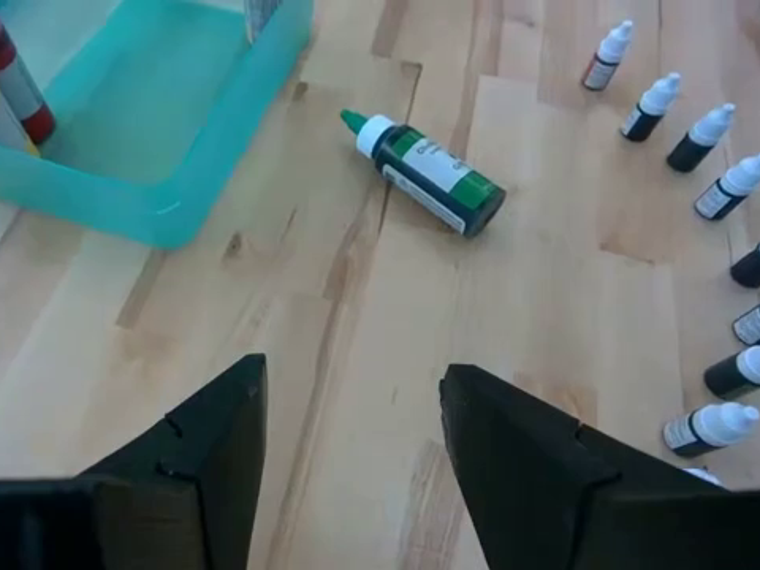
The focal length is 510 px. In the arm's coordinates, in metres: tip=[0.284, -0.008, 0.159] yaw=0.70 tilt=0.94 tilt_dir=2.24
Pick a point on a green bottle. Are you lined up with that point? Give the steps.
Green bottle: pixel (461, 197)
Going straight down, the gripper lands at: (323, 514)
Error right in the image ≈ 0.079 m
Error up in the image ≈ 0.160 m
Image right, in the arm's axes = (cos(yaw), sin(yaw)) = (cos(0.70), sin(0.70)) = (0.765, 0.644)
Image up, in the arm's axes = (-sin(yaw), cos(yaw)) = (-0.644, 0.765)
Move = error right × image right + error up × image up = 0.079 × (0.765, 0.644) + 0.160 × (-0.644, 0.765) = (-0.043, 0.173) m
New position = tip + move = (0.284, -0.008) + (-0.043, 0.173) = (0.241, 0.165) m
Length of the move = √((-0.043)² + 0.173²) = 0.178 m
Lined up (within 0.02 m)? 0.178 ≥ 0.02, so no
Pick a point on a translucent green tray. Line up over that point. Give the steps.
Translucent green tray: pixel (159, 84)
Going straight down, the gripper lands at: (323, 514)
Error right in the image ≈ -0.120 m
Error up in the image ≈ 0.296 m
Image right, in the arm's axes = (cos(yaw), sin(yaw)) = (cos(0.70), sin(0.70)) = (0.765, 0.644)
Image up, in the arm's axes = (-sin(yaw), cos(yaw)) = (-0.644, 0.765)
Move = error right × image right + error up × image up = -0.120 × (0.765, 0.644) + 0.296 × (-0.644, 0.765) = (-0.282, 0.149) m
New position = tip + move = (0.284, -0.008) + (-0.282, 0.149) = (0.002, 0.141) m
Length of the move = √((-0.282)² + 0.149²) = 0.319 m
Lined up to begin with (within 0.02 m)? 0.319 ≥ 0.02, so no
